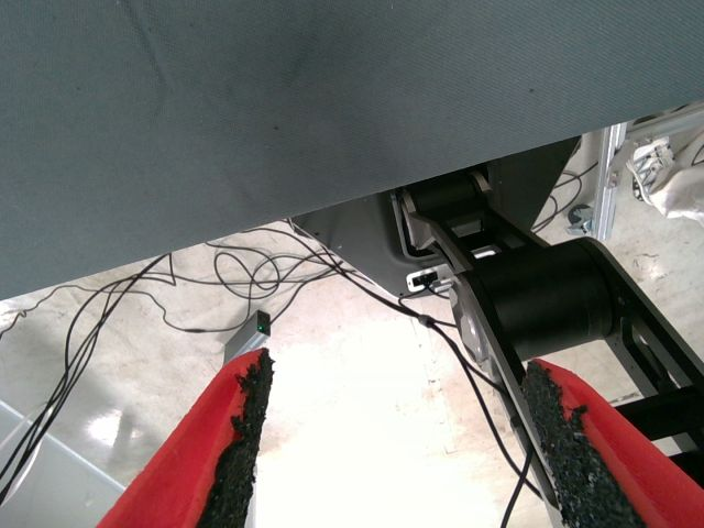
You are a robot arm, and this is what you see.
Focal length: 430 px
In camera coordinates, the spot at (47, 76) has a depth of one hundred thirty-nine millimetres.
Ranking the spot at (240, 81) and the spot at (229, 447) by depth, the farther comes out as the spot at (240, 81).
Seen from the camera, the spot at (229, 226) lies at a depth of one hundred eighty-five millimetres.
